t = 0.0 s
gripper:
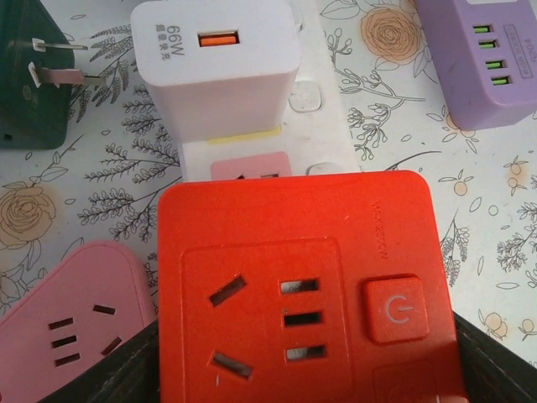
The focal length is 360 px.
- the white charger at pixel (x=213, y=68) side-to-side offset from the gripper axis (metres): left 0.029
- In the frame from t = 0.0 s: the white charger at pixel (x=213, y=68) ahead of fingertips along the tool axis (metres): 0.044
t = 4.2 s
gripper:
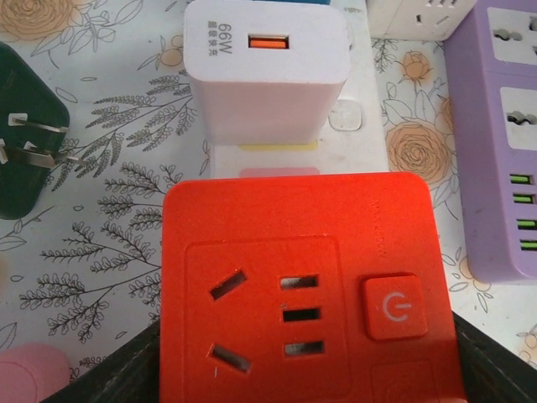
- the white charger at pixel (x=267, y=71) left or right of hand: left
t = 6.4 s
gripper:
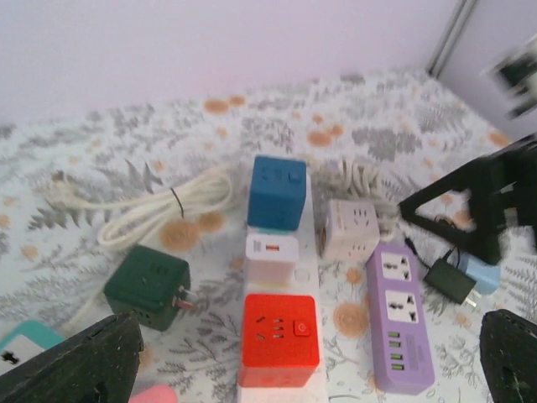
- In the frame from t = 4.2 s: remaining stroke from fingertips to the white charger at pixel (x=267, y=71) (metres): 0.041
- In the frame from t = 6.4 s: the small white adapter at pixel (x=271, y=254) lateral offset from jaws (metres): left 0.033
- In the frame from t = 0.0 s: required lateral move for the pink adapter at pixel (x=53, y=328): left
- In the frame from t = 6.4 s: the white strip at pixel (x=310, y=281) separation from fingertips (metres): 0.298
